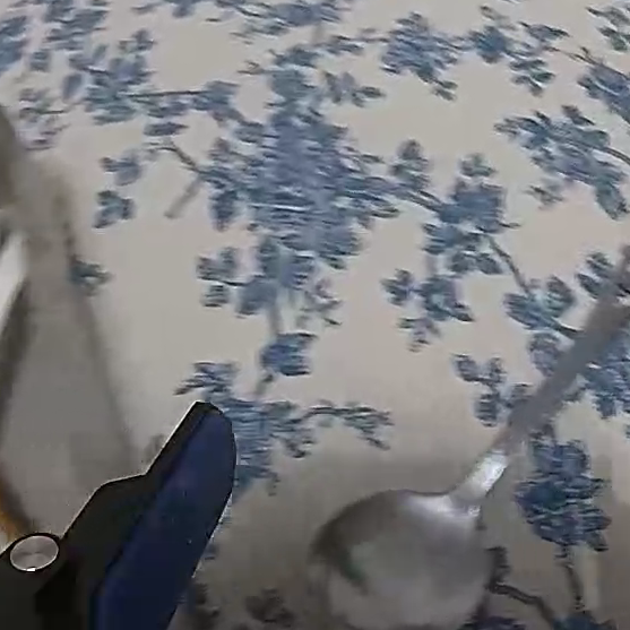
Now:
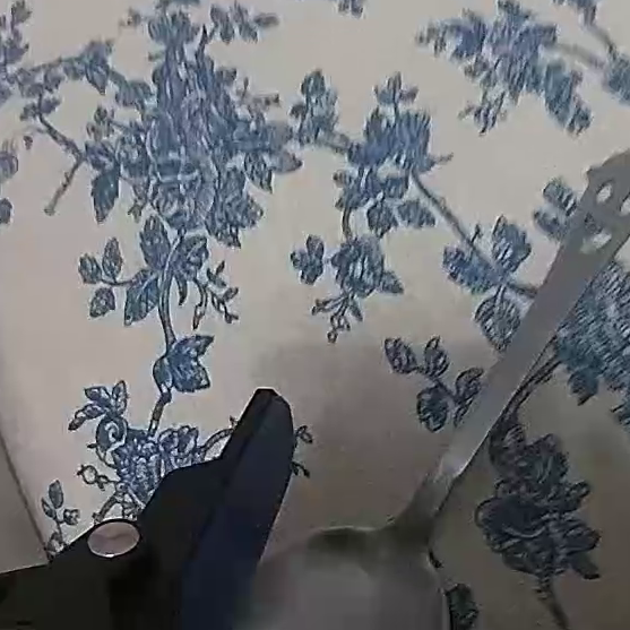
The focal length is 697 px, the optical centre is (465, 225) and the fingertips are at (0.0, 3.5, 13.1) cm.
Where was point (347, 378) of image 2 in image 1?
[423, 380]
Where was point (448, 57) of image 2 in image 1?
[519, 145]
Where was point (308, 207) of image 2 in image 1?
[400, 247]
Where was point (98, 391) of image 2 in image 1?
[208, 366]
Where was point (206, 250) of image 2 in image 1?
[313, 268]
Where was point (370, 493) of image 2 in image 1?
[434, 467]
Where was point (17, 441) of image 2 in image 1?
[125, 398]
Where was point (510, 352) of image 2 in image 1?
[552, 375]
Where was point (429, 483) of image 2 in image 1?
[481, 465]
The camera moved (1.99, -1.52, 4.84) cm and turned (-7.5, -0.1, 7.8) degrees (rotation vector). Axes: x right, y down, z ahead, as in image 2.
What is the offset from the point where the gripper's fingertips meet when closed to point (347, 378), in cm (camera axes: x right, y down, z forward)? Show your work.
In image 1: (423, 380)
Lens distortion: small
Without the rotation = (423, 380) rotated by (7.5, 0.1, -7.8) degrees = (440, 291)
Parallax in x = 440 - 347 = 93 px
Pixels from centre = 440 - 465 = -25 px
Depth = (focal length · move right - pixels from centre · move ahead) / parallax = (697 · 1.99 - (-25) · 4.84) / 93 = (1387.03 - (-121)) / 93 = 1508.03 / 93 = 16.2 cm
Right of the camera ≈ -2.8 cm
Down from the camera ≈ 3.7 cm
From the fingertips = (right, down, depth) - fingertips = (-2.8, 3.7, 16.2) - (0.0, 3.5, 13.1) = (-2.8, 0.2, 3.1) cm
Is that point where the fingertips would close? no
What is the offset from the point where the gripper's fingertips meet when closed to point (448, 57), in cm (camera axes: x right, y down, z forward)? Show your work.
In image 1: (519, 145)
Lens distortion: small
Without the rotation = (519, 145) rotated by (7.5, 0.1, -7.8) degrees = (504, 44)
Parallax in x = 504 - 448 = 56 px
Pixels from centre = 504 - 465 = 39 px
Depth = (focal length · move right - pixels from centre · move ahead) / parallax = (697 · 1.99 - 39 · 4.84) / 56 = (1387.03 - 188.76) / 56 = 1198.27 / 56 = 21.4 cm
Right of the camera = (x - centre x) · depth / focal length = (448 - 465) · 21.4 / 697 = -0.5 cm
Down from the camera = (y - centre y) · depth / focal length = (57 - 225) · 21.4 / 697 = -5.2 cm
From the fingertips = (right, down, depth) - fingertips = (-0.5, -5.2, 21.4) - (0.0, 3.5, 13.1) = (-0.5, -8.7, 8.3) cm
Is that point where the fingertips would close? no
